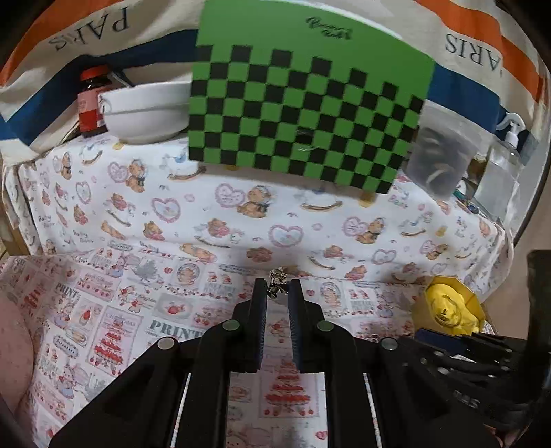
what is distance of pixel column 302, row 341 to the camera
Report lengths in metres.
roughly 0.071 metres
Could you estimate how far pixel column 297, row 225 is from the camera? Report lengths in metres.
roughly 0.213 metres
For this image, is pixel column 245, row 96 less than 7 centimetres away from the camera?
no
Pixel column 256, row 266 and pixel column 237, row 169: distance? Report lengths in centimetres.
roughly 12.4 centimetres
